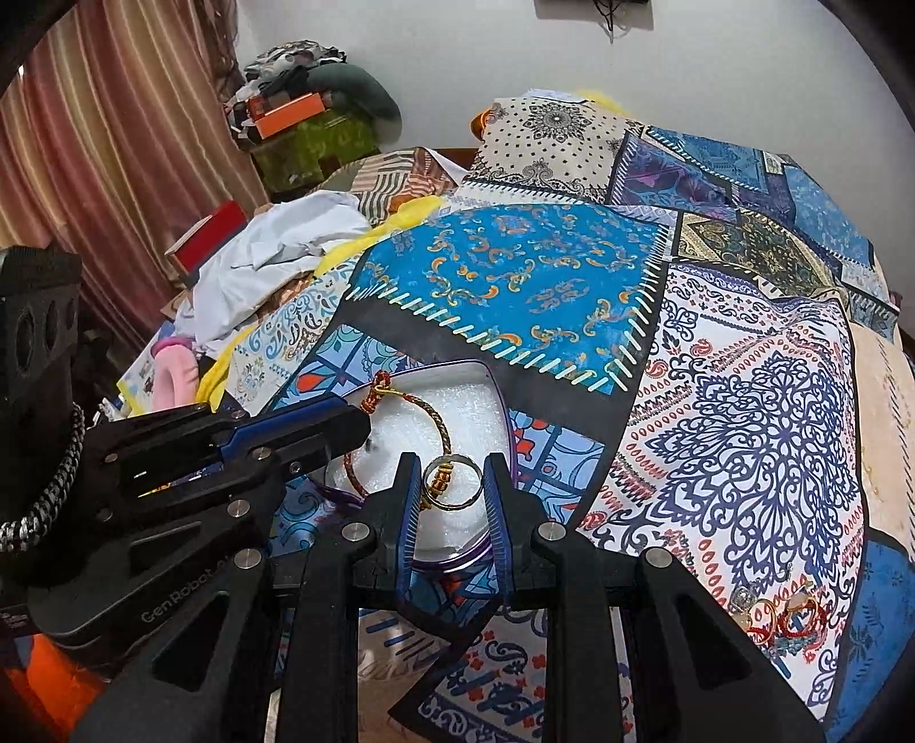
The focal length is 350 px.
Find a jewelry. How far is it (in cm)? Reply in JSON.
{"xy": [440, 463], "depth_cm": 14.7}
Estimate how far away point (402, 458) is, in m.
0.114
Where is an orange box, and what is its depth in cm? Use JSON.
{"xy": [300, 109], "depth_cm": 99.4}
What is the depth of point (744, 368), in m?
0.148
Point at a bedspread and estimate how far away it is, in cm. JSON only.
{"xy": [681, 320], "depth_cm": 19.5}
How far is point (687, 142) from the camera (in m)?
0.433
